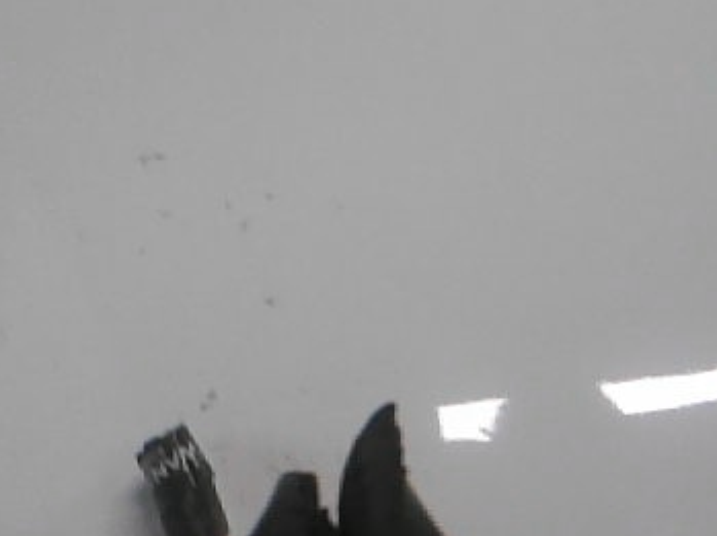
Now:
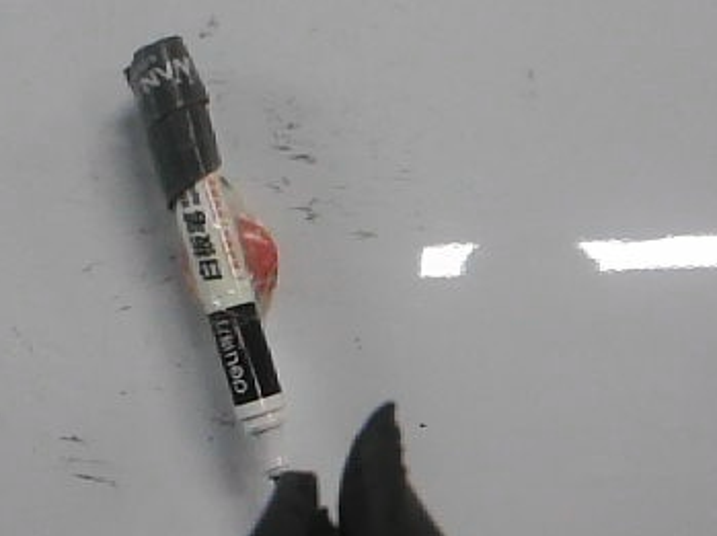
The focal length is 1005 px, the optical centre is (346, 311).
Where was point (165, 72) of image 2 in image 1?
[173, 463]
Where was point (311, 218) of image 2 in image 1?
out of view
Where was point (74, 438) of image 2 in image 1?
out of view
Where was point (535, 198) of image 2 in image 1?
[522, 527]
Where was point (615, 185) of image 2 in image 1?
[594, 509]
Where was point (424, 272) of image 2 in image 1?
out of view
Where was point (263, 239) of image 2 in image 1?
out of view
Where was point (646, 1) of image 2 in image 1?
[597, 336]
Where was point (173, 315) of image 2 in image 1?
out of view
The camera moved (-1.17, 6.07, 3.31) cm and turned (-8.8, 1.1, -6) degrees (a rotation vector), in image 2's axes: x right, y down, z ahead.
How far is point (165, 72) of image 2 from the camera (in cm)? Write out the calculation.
Same point in image 1: (173, 463)
Lens distortion: small
Corrected for the turn = (173, 463) rotated by (8.8, -1.1, 6) degrees = (148, 288)
Disparity in y = 288 - 72 = 216 px
Pixels from centre = 288 - 311 = -23 px
Depth = (focal length × move down - pixels from centre × move ahead) / disparity = (1005 × 6.07 - (-23) × 3.31) / 216 = (6100.35 - (-76.13)) / 216 = 6176.48 / 216 = 28.6 cm
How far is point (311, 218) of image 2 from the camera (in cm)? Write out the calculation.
Same point in image 1: out of view, so can't triangulate
Estimated depth ≈ 31.8 cm
